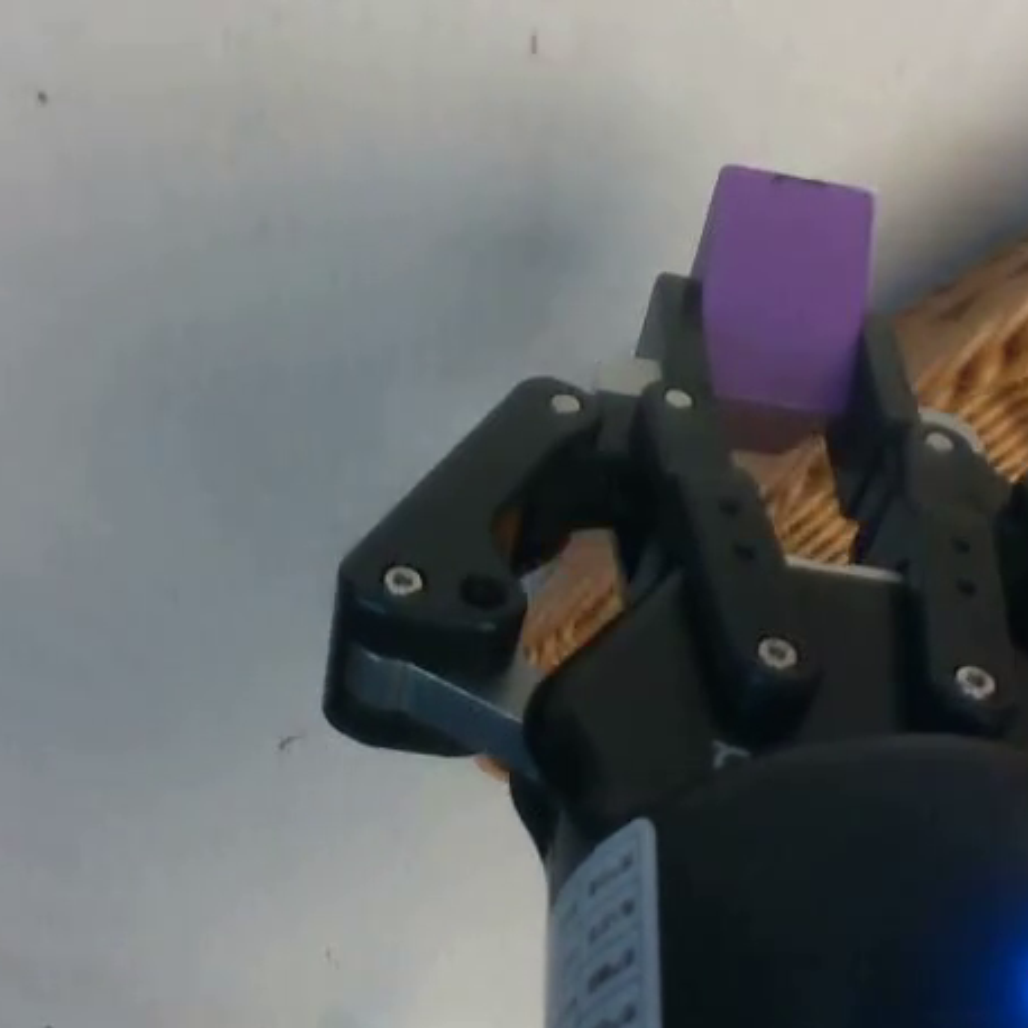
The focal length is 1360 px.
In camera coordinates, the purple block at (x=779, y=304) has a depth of 0.221m.
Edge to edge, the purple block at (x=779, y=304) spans 0.026m.
